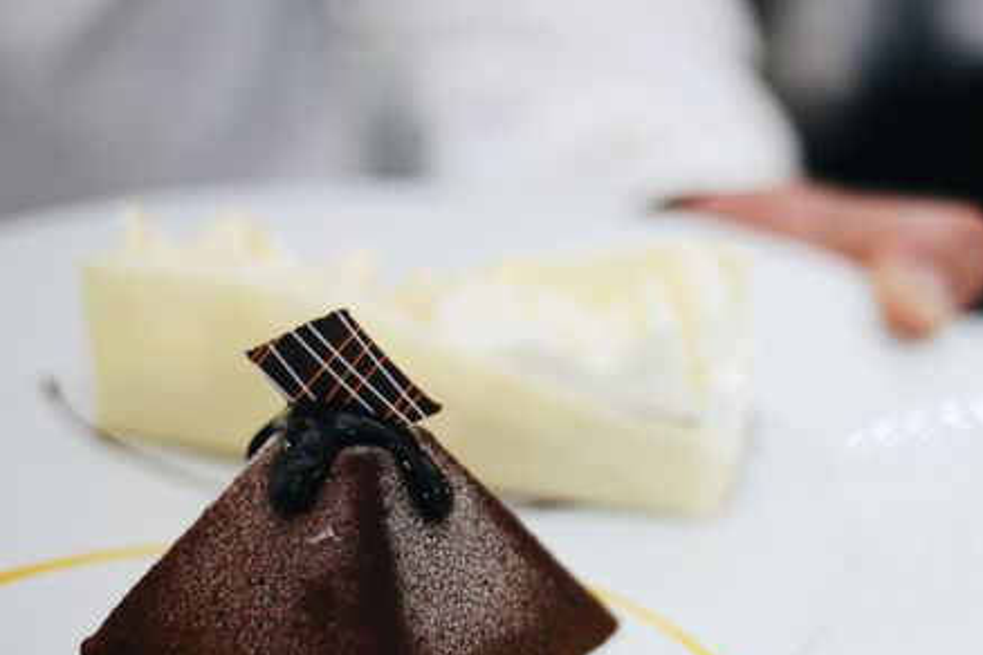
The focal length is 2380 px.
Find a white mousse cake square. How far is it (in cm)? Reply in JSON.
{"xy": [463, 337], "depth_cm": 37.3}
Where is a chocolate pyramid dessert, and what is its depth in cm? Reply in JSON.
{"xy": [351, 577], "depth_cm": 30.1}
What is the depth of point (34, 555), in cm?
32.9
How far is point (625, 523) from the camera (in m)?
0.361
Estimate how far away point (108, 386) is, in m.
0.376
